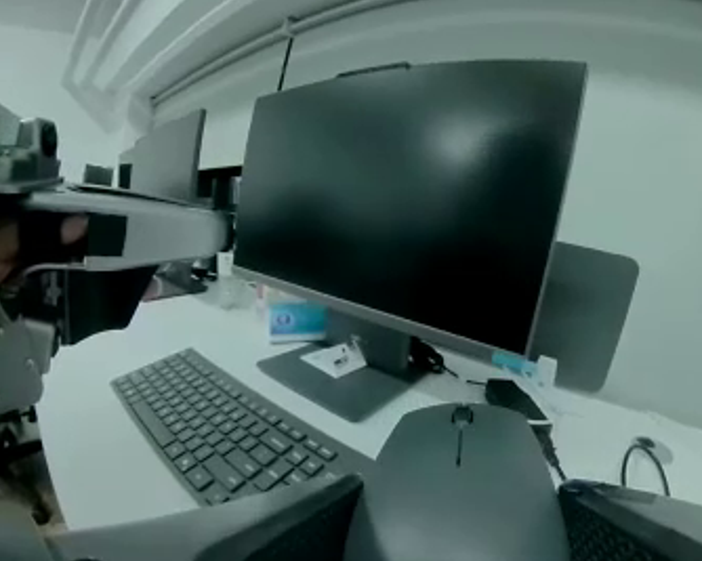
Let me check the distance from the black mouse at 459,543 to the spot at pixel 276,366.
My estimate is 456 millimeters.

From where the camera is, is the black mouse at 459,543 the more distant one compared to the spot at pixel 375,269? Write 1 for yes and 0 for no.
0

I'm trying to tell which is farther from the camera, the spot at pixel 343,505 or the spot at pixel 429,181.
The spot at pixel 429,181.

